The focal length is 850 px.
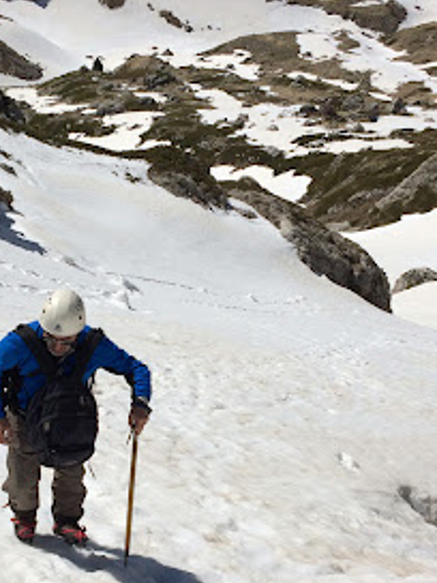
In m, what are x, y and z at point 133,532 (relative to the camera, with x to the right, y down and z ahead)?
(-1.01, 2.88, 9.94)

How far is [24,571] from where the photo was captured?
8.15m

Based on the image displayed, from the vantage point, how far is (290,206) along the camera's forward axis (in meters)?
49.0

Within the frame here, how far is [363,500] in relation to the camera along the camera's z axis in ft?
43.7

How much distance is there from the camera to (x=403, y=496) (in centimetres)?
1463

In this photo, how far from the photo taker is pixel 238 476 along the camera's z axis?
42.2ft

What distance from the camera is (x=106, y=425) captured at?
45.5 ft

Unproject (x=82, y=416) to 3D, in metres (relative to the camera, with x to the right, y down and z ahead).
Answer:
(-1.33, 1.22, 8.13)

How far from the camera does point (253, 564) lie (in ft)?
32.2

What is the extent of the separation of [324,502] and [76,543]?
470 centimetres

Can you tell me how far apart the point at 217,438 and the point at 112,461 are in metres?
2.85

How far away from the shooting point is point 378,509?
13140mm

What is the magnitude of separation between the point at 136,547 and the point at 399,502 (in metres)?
5.87

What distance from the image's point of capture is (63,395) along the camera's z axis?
8.00m

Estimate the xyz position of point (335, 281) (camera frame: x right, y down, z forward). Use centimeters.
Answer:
(567, -41, 4259)
